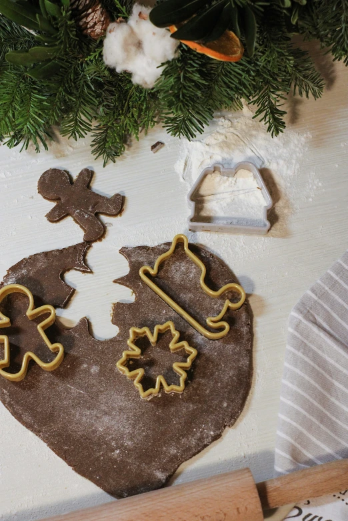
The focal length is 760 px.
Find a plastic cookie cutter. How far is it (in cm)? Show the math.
Position in the image: (204, 286)
Edge pixels: (159, 257), (228, 325)
Apparent size = √((228 − 159)² + (325 − 257)²) = 97 px
Physical size ≈ 8.4 cm
Depth = focal length × physical size / apparent size = 760 × 8.4 / 97 = 65.8 cm
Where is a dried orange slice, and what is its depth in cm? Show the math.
Position in the image: (218, 46)
Edge pixels: (171, 32), (243, 51)
Apparent size = √((243 − 171)² + (51 − 32)²) = 74 px
Physical size ≈ 6.0 cm
Depth = focal length × physical size / apparent size = 760 × 6.0 / 74 = 61.6 cm
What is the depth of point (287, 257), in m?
0.693
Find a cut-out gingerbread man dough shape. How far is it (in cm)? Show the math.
Position in the image: (77, 201)
Edge pixels: (41, 176), (116, 215)
Apparent size = √((116 − 41)² + (215 − 176)²) = 85 px
Physical size ≈ 7.8 cm
Depth = focal length × physical size / apparent size = 760 × 7.8 / 85 = 69.7 cm
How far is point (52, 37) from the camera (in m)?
0.614
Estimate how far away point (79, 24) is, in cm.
63.2
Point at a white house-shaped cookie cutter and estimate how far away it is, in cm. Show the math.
Position in the image: (230, 221)
Edge pixels: (189, 207), (272, 201)
Apparent size = √((272 − 189)² + (207 − 201)²) = 83 px
Physical size ≈ 7.6 cm
Depth = focal length × physical size / apparent size = 760 × 7.6 / 83 = 69.6 cm
